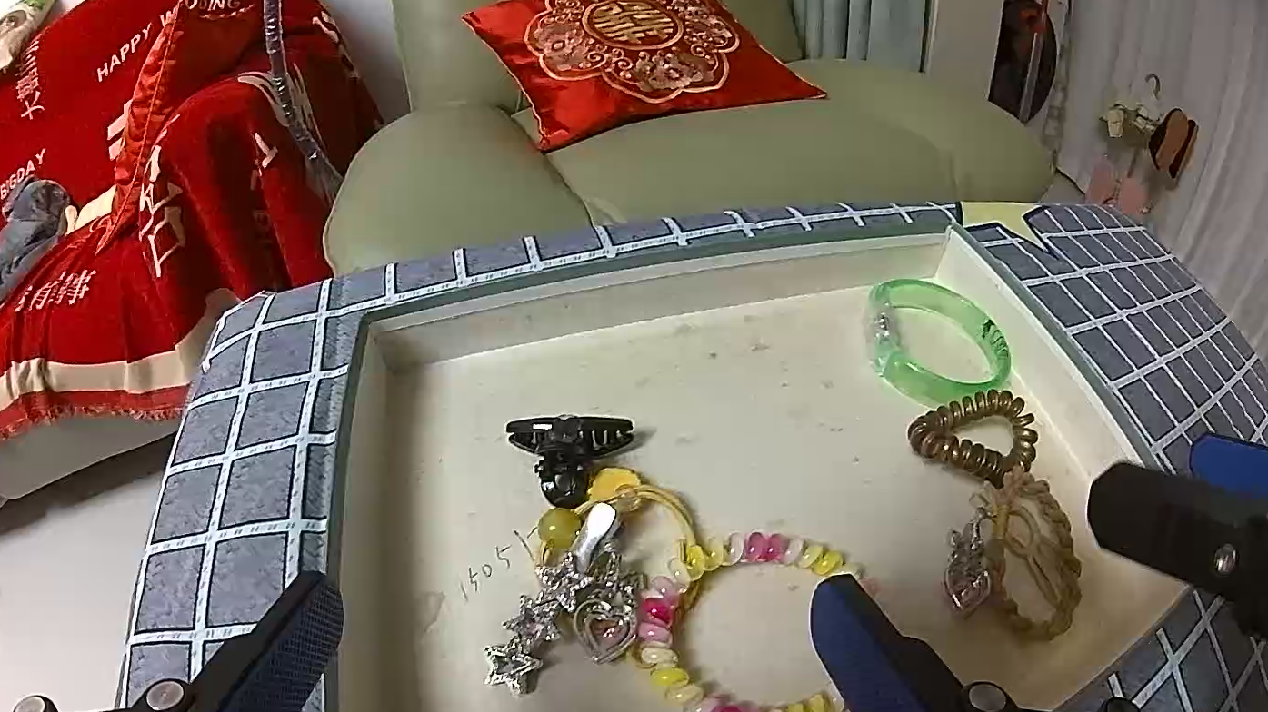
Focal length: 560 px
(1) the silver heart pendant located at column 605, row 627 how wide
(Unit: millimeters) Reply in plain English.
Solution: The silver heart pendant located at column 605, row 627 measures 17 millimeters across.
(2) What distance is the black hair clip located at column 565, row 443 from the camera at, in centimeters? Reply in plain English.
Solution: From the viewpoint of this photo, the black hair clip located at column 565, row 443 is 18.2 centimeters away.
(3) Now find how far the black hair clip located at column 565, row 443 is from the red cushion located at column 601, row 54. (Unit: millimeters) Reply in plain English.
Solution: The Euclidean distance from the red cushion located at column 601, row 54 to the black hair clip located at column 565, row 443 measures 669 millimeters.
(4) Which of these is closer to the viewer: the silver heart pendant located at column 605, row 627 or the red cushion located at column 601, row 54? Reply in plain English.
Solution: Between the red cushion located at column 601, row 54 and the silver heart pendant located at column 605, row 627, the nearer to the camera turns out to be the silver heart pendant.
